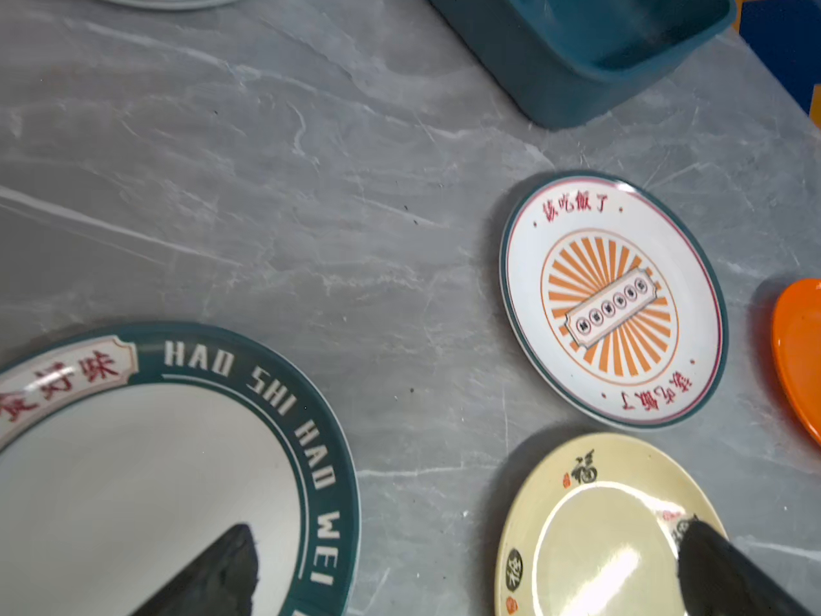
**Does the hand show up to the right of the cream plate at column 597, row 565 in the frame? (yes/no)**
no

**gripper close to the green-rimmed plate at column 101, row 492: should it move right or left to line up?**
left

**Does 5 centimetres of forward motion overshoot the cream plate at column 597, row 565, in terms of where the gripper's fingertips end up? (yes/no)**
no

